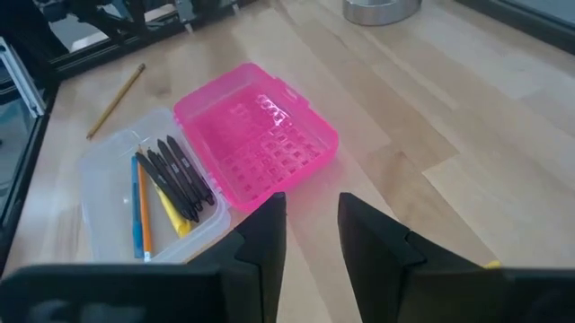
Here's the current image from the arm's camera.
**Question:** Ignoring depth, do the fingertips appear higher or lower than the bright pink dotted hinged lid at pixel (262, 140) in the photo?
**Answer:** lower

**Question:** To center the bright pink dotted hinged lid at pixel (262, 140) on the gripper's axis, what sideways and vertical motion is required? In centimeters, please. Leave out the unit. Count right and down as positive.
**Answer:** -4.1, 4.7

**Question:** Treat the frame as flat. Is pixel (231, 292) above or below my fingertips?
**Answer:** below

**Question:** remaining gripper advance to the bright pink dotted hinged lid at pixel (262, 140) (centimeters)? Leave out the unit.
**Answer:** 25.1

